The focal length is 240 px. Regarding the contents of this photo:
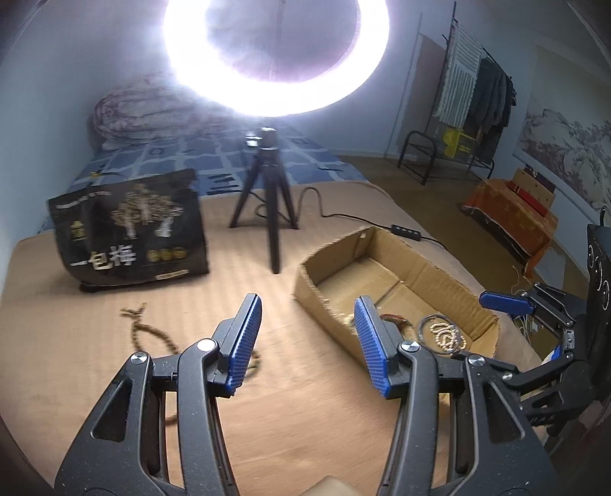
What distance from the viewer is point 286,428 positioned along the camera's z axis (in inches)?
6.97

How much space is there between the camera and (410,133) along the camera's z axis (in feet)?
5.42

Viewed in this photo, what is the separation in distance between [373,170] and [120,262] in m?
1.76

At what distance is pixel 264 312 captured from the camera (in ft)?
0.94

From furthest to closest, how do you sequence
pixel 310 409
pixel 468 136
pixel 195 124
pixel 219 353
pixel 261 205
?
pixel 468 136 > pixel 195 124 > pixel 261 205 > pixel 310 409 > pixel 219 353

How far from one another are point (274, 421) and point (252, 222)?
334 mm

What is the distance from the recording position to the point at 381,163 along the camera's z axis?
189.6 centimetres

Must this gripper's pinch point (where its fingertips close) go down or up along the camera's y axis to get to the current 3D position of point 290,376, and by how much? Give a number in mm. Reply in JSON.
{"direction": "down", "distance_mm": 112}

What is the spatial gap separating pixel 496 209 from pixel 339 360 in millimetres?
1605

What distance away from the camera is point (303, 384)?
0.718 ft

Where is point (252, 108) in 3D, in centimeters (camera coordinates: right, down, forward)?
(-6.4, -15.7, 24.3)

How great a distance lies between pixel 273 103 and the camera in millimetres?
245

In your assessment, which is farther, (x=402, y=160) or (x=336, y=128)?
(x=402, y=160)

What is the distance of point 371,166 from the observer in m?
1.77

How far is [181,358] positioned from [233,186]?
531 millimetres

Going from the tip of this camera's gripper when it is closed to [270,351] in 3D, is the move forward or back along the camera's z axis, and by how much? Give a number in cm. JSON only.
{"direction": "forward", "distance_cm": 11.4}

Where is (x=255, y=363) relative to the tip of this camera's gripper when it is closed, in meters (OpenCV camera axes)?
(-0.056, 0.100, 0.099)

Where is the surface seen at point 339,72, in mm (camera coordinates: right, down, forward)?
(40, -206, 232)

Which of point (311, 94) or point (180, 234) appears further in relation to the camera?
point (180, 234)

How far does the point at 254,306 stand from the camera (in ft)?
0.34

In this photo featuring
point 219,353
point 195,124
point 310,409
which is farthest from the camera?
point 195,124

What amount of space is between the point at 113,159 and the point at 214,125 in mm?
464

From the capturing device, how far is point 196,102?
77.2 centimetres

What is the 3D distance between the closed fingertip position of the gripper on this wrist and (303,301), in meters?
0.17

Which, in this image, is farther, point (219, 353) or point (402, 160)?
point (402, 160)

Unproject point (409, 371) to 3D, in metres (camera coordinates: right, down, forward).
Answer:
(0.035, 0.045, 0.066)

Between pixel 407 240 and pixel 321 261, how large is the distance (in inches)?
9.59
